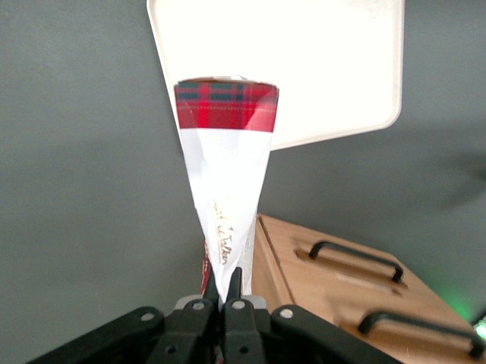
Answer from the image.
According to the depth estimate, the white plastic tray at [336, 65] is 482mm from the camera.
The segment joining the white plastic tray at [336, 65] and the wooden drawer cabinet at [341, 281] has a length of 339mm.
